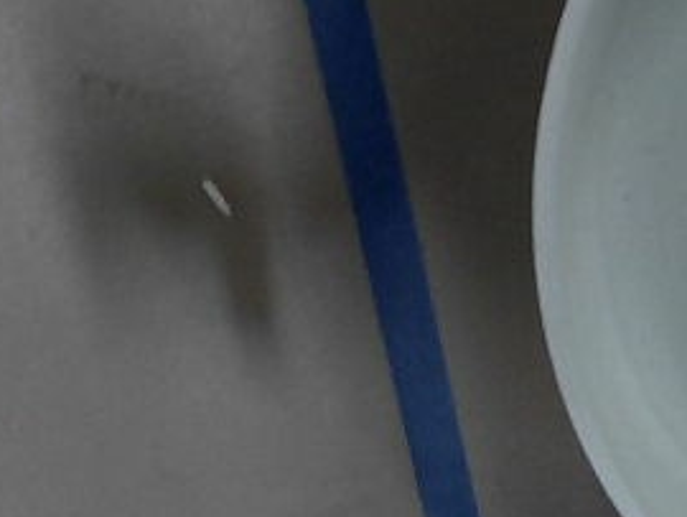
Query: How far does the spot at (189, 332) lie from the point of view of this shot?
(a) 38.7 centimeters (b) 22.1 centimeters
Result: (b) 22.1 centimeters
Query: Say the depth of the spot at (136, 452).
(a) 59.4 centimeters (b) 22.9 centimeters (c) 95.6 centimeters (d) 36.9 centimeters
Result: (b) 22.9 centimeters
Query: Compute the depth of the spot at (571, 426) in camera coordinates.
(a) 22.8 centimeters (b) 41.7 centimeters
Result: (a) 22.8 centimeters
